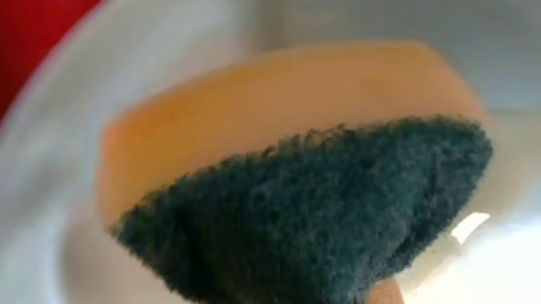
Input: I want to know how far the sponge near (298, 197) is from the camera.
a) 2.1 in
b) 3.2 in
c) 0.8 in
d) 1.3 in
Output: b
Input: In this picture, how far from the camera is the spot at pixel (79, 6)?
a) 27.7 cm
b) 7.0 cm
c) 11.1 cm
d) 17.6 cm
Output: c
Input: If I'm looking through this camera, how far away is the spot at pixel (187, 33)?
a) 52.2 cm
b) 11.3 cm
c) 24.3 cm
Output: b
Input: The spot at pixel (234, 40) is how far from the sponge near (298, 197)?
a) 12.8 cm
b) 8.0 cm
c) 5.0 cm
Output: c
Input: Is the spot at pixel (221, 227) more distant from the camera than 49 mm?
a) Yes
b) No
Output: a
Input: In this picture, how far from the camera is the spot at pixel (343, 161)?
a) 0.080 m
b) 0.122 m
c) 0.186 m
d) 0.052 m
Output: a
